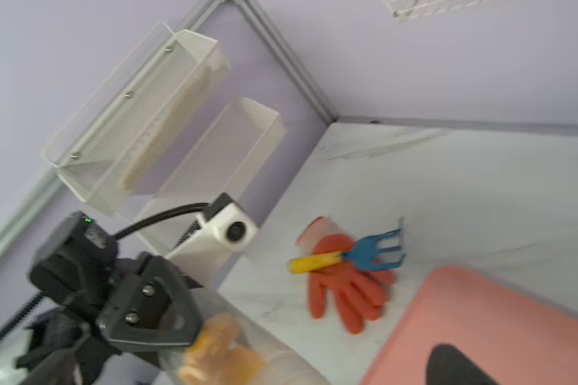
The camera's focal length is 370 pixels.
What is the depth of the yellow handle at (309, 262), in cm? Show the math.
Actual size ≈ 9.4 cm
Edges: (290, 267), (341, 256)
Apparent size = √((341 − 290)² + (267 − 256)²) = 52 px
Depth = focal length × actual size ÷ apparent size = 370 × 9.4 ÷ 52 = 66.9 cm
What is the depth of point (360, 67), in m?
0.72
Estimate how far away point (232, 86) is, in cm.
80.8
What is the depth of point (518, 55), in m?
0.48
